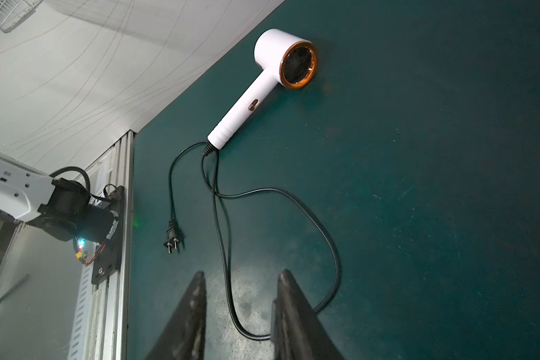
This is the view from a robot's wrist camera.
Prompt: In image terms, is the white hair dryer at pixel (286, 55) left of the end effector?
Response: no

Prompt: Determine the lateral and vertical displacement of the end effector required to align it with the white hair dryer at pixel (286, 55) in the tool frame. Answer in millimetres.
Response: right: 76 mm, then up: 51 mm

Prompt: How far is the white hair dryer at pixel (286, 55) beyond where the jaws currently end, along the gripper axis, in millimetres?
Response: 343 mm

